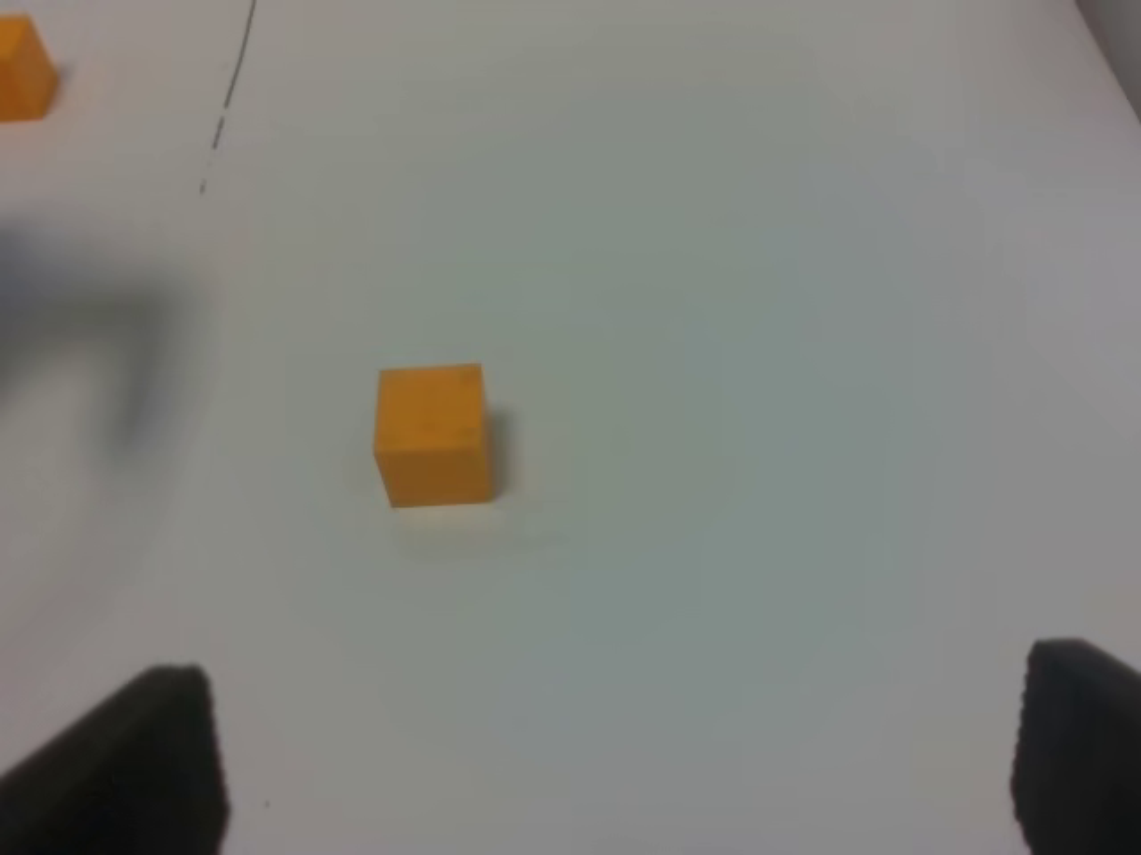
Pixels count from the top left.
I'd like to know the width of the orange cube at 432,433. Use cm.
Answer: Somewhere near 4.2 centimetres.
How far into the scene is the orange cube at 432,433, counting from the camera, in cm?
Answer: That's 37.8 centimetres.
